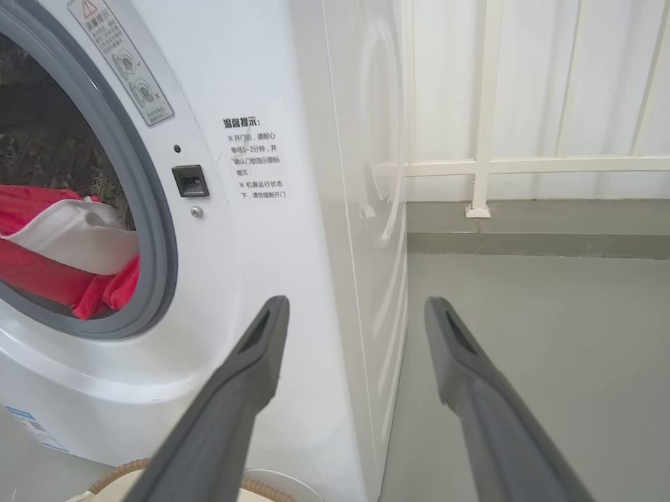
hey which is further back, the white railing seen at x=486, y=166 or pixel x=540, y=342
white railing seen at x=486, y=166
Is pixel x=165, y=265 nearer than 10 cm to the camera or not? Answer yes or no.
No.
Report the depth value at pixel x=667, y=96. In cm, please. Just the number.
76.2
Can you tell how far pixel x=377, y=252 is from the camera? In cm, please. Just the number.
34.4
